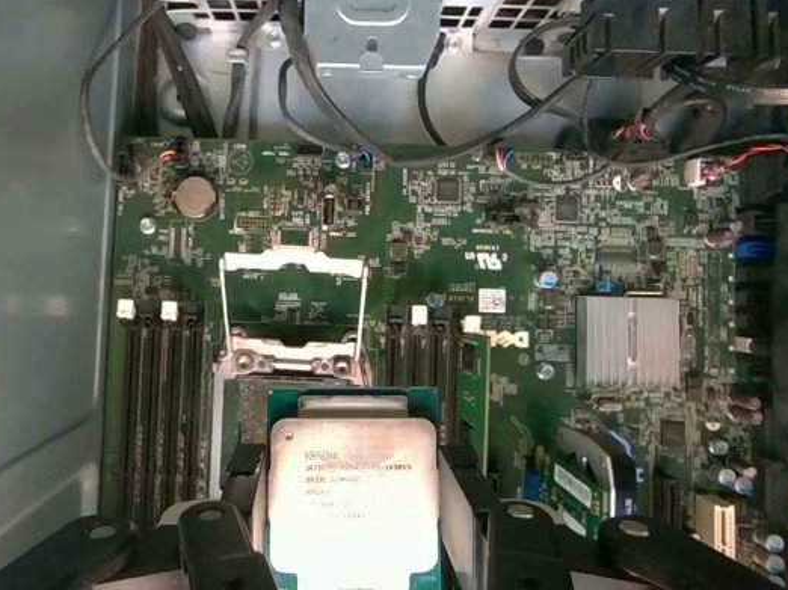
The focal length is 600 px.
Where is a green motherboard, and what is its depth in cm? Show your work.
Position in the image: (500, 276)
Edge pixels: (110, 330), (733, 344)
Span in pixels = √((733 - 110)² + (344 - 330)²) = 623 px
Actual span ≈ 30.0 cm
Depth = focal length · actual span / span in pixels = 600 · 30.0 / 623 = 28.9 cm
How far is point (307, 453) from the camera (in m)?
0.15
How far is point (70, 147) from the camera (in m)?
0.25
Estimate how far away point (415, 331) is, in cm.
28.2
